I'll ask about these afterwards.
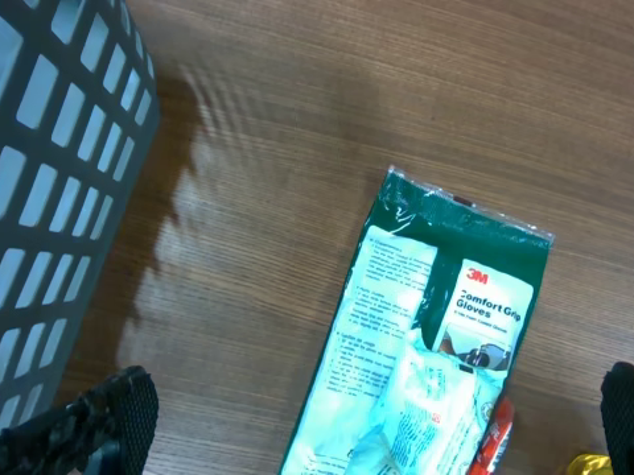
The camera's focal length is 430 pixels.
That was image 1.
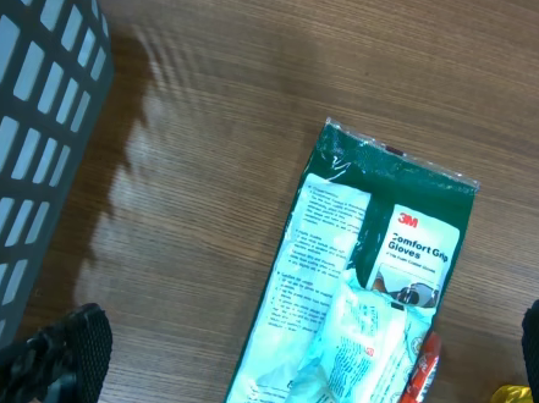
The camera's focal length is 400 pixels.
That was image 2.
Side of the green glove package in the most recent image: right.
